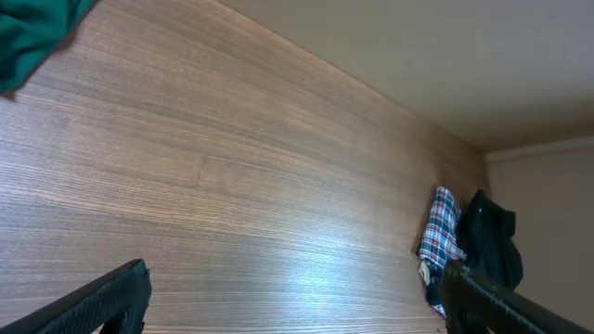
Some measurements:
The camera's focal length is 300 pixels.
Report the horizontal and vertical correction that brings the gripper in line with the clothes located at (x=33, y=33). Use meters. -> Left by 0.289 m / up by 0.060 m.
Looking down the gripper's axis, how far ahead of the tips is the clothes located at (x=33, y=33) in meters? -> 0.287 m.
